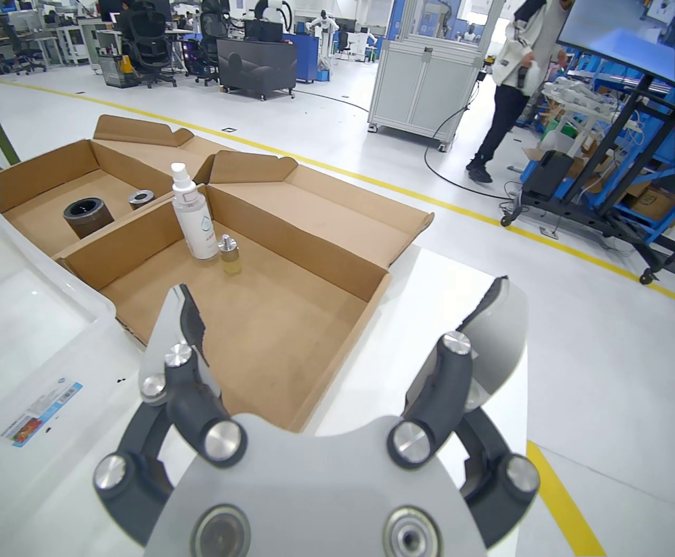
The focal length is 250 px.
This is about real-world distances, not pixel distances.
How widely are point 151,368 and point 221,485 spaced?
0.05 m

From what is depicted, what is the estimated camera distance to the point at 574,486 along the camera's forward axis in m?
0.71

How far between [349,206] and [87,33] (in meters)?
5.63

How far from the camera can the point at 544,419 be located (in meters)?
0.84

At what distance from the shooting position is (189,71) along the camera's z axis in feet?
11.78

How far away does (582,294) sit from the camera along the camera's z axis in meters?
1.29

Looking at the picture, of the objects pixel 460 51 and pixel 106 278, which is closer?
pixel 106 278

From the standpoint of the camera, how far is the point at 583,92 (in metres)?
1.77

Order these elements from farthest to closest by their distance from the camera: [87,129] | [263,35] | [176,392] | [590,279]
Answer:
1. [263,35]
2. [87,129]
3. [590,279]
4. [176,392]

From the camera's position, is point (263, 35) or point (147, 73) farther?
point (147, 73)

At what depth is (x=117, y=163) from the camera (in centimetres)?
47.7

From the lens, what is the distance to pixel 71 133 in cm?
202.4

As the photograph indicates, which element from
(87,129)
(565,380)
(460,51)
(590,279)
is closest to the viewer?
(565,380)

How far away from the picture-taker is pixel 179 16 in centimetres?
361.5

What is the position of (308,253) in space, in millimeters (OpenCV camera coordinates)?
(-34, -21, 373)

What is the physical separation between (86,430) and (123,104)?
12.422ft

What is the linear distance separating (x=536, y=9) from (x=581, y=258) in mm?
1591

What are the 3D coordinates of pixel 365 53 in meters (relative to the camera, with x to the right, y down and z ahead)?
(0.841, -5.090, 5.730)

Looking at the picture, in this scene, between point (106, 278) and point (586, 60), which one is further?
point (586, 60)

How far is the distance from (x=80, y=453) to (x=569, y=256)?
7.312 feet

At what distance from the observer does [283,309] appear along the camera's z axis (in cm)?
33.9

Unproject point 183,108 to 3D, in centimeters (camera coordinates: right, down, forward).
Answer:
(-163.0, -176.8, 270.1)

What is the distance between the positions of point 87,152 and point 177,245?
1.147 feet
